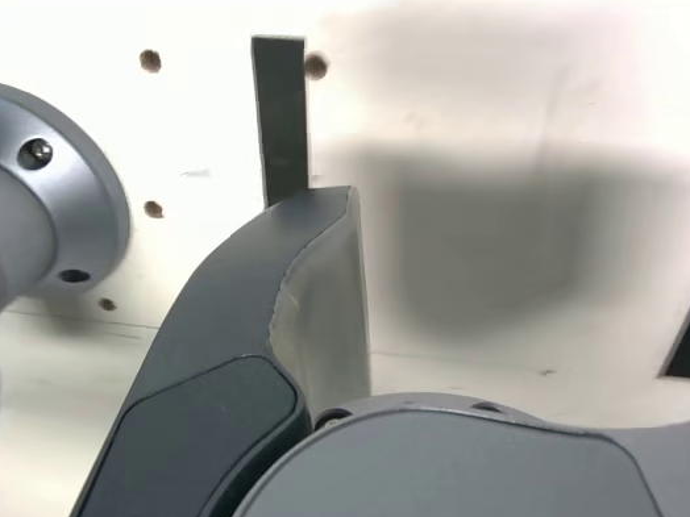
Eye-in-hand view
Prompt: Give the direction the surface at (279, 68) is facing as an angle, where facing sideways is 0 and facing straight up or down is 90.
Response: around 90°

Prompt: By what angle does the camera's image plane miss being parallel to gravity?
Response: around 55°

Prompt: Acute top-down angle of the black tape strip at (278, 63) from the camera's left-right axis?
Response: around 90°

